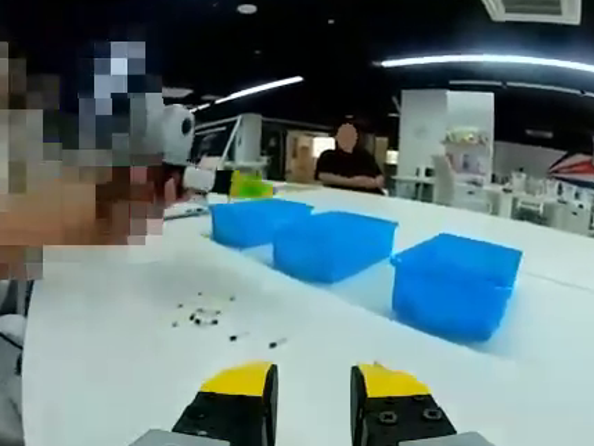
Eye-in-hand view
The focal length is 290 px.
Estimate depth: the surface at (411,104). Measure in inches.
169.4 in.
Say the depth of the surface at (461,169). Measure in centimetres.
344.9 cm.
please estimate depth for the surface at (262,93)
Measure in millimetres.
4661 mm.
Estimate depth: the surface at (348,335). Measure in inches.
9.1 in.
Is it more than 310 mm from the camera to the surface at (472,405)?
No.
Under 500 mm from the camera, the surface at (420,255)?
Yes.
